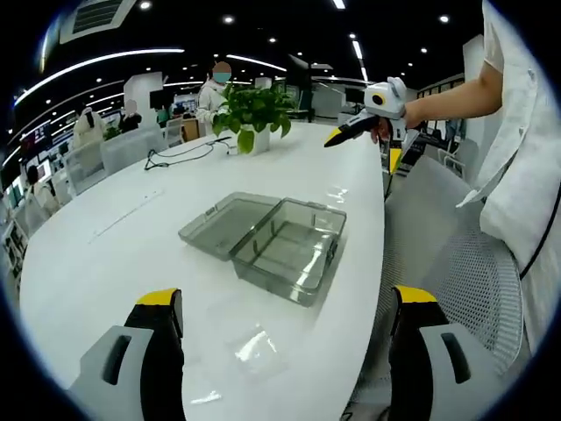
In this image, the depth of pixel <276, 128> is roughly 31.9 inches.
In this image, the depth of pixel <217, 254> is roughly 9.1 inches.
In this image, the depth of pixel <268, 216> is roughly 11.6 inches.
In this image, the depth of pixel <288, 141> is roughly 37.7 inches.
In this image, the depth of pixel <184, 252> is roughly 10.8 inches.
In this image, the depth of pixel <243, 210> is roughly 13.4 inches.
